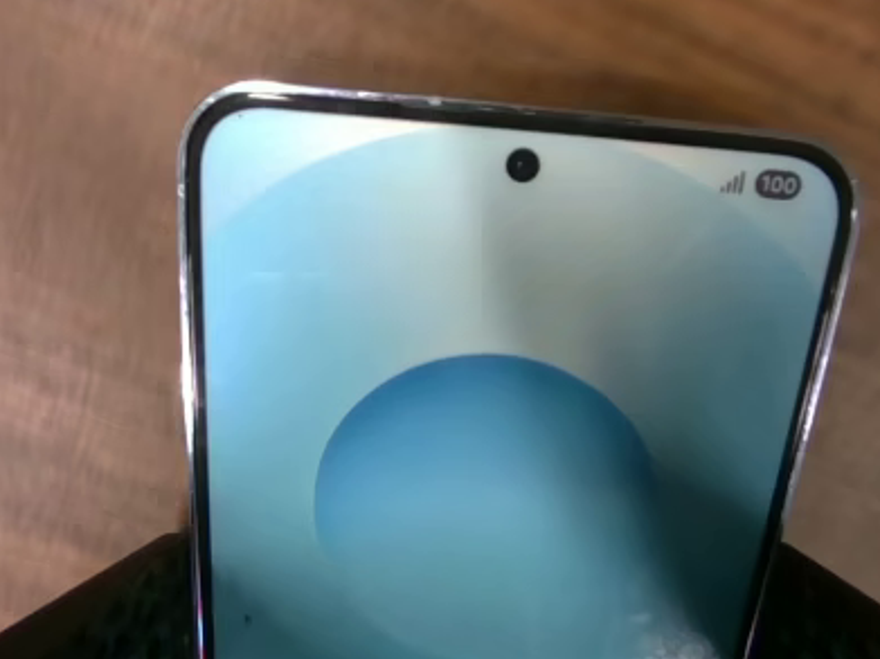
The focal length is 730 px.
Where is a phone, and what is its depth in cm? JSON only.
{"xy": [514, 291], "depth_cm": 7.4}
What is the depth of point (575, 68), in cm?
8.0
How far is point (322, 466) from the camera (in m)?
0.079
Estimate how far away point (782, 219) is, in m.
0.073
